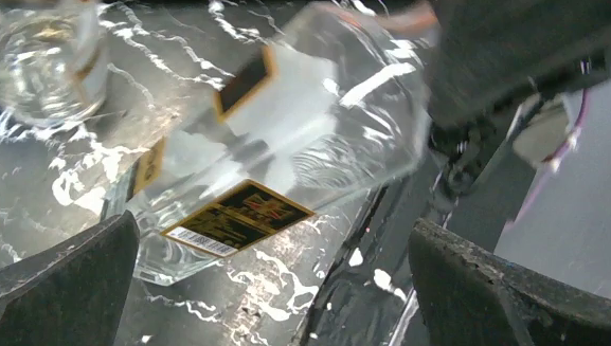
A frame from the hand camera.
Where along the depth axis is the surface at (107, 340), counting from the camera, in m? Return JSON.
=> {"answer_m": 0.125}
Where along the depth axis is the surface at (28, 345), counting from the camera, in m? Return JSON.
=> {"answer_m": 0.083}
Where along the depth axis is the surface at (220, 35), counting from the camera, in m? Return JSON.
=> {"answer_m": 0.388}
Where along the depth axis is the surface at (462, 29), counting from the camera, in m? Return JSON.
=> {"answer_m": 0.155}
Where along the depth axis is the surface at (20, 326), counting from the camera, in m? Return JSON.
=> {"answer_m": 0.081}
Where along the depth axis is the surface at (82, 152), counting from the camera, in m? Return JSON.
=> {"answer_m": 0.334}
